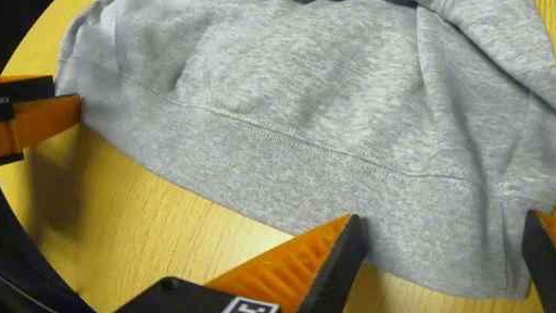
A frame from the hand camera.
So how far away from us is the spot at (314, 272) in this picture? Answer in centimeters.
11.4 cm
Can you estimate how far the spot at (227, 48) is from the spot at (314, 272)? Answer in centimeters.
16.8 cm
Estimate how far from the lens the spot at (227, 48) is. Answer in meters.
0.223 m
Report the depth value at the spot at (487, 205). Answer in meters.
0.132 m
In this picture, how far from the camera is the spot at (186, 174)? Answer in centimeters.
20.4 cm
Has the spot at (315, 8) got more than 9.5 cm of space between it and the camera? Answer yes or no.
Yes
